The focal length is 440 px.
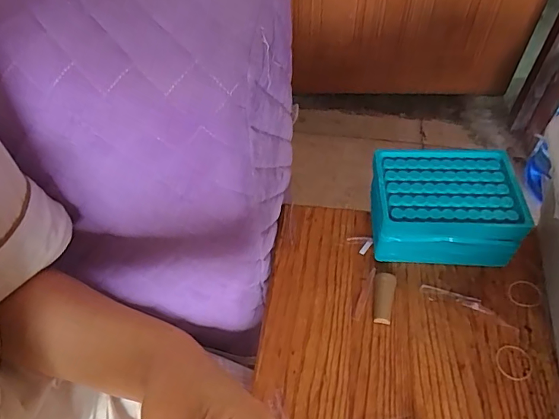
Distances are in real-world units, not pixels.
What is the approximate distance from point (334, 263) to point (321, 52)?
1048 mm

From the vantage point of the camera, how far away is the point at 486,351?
1.303ft

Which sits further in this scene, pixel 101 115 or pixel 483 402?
pixel 483 402

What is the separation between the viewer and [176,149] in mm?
317

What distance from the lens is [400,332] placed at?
1.347 feet

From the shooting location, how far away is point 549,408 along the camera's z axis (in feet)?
1.20

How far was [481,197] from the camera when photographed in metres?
0.41

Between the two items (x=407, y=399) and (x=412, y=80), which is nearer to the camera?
(x=407, y=399)

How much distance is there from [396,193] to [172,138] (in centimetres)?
21.6

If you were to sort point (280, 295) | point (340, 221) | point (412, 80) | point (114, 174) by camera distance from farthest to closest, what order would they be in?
point (412, 80), point (340, 221), point (280, 295), point (114, 174)

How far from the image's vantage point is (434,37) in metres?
1.24

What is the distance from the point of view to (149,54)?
299 millimetres

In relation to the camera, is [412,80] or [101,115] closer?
[101,115]

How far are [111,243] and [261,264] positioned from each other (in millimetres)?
140

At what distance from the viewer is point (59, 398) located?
357 millimetres

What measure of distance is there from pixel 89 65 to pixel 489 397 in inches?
15.98

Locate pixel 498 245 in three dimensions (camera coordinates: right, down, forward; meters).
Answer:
(0.205, 0.034, 0.413)

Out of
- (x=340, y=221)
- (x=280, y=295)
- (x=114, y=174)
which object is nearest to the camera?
(x=114, y=174)

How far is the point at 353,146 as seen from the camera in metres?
1.26

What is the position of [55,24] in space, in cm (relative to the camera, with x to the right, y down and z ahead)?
(-15.9, -13.1, 31.3)

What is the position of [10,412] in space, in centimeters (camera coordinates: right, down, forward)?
(-18.8, 14.3, 31.0)

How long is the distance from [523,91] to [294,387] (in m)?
1.13

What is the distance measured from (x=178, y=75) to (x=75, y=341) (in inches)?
7.41
